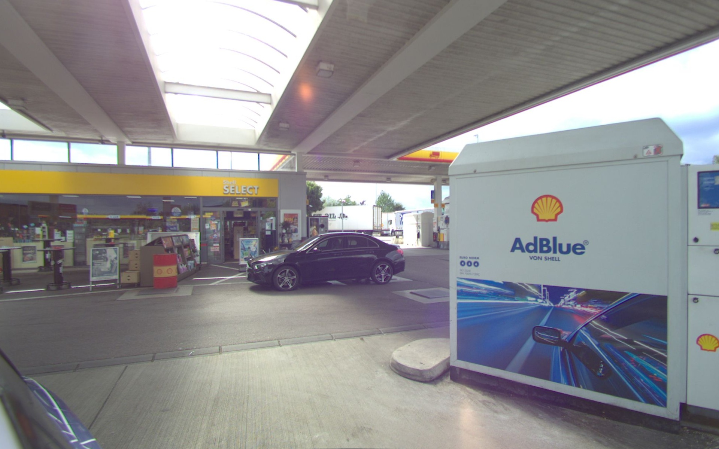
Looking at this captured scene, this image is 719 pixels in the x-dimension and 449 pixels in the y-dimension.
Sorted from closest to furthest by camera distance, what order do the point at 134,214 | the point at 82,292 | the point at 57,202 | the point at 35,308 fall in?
the point at 35,308, the point at 82,292, the point at 57,202, the point at 134,214

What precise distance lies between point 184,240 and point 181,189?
380 centimetres

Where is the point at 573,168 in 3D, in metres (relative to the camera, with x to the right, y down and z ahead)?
(1.79, -0.43, 3.05)

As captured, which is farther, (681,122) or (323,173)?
(323,173)

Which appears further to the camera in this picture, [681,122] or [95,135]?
[95,135]

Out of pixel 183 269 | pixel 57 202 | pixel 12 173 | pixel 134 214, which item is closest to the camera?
pixel 183 269

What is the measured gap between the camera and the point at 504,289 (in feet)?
31.1

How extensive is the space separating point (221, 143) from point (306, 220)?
192 inches

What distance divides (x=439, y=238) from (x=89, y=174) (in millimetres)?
19835

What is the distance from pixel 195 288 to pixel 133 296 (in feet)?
5.03

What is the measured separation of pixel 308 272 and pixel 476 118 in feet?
22.9

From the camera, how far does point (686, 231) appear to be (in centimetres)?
261

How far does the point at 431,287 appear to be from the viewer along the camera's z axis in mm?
9786

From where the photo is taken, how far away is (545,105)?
3071 millimetres

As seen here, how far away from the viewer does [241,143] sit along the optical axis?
15845 millimetres

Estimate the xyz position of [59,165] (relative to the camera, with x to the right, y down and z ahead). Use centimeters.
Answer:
(-1102, -210, 1397)

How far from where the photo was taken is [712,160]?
8.70 ft

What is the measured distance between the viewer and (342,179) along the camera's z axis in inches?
1105

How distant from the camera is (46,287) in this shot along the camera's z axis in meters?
10.1

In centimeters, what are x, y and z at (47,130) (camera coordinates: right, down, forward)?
(-1078, -319, 1314)

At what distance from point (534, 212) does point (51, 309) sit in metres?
9.12

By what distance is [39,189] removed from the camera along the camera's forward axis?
1375cm
